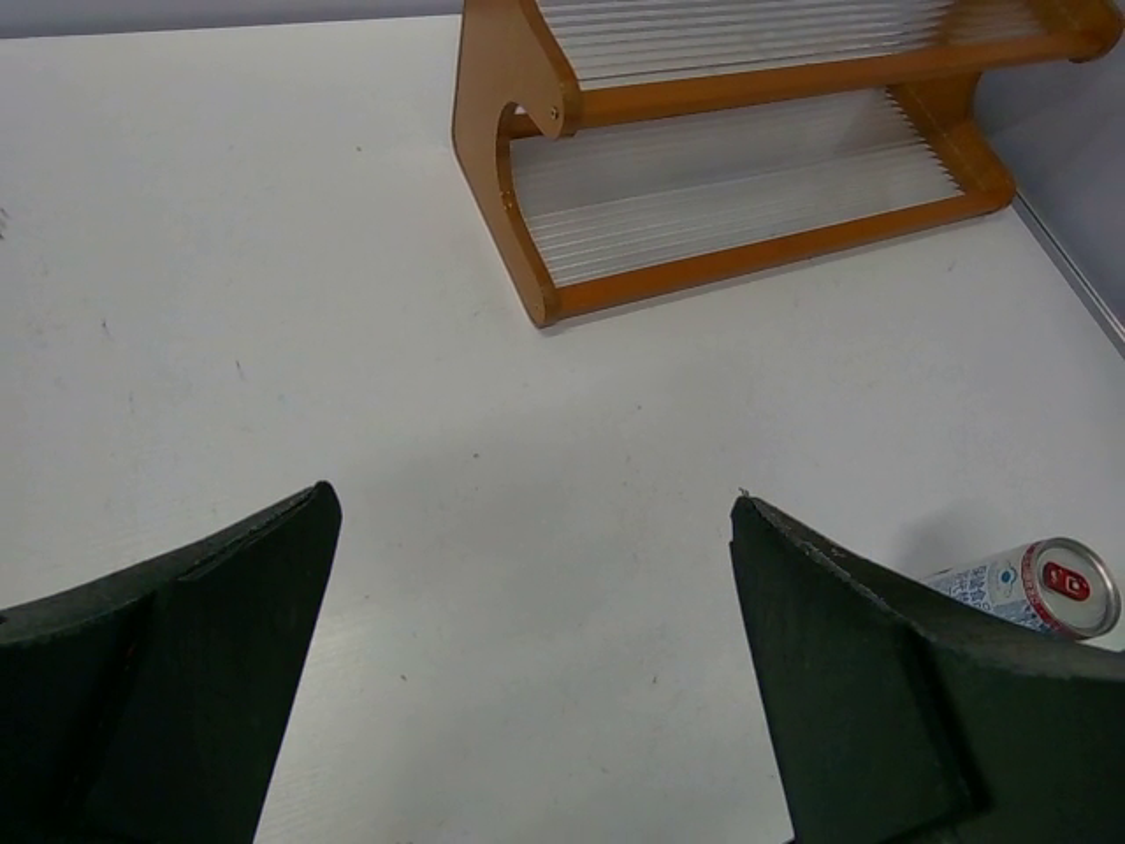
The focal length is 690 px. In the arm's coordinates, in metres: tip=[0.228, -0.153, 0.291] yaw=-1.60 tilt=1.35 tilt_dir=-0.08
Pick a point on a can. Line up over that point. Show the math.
Can: at (1048, 584)
Going straight down, the gripper lands at: (438, 669)
Error right in the image ≈ 0.298 m
Error up in the image ≈ 0.037 m
Image right, in the arm's axes = (cos(yaw), sin(yaw)) = (cos(-1.60), sin(-1.60)) = (-0.029, -1.000)
Image up, in the arm's axes = (-sin(yaw), cos(yaw)) = (1.000, -0.029)
Move = error right × image right + error up × image up = 0.298 × (-0.029, -1.000) + 0.037 × (1.000, -0.029) = (0.028, -0.299) m
New position = tip + move = (0.228, -0.153) + (0.028, -0.299) = (0.256, -0.452) m
Distance to move = √(0.028² + (-0.299)²) = 0.300 m
Lined up before moving (within 0.02 m)? 0.300 ≥ 0.02, so no
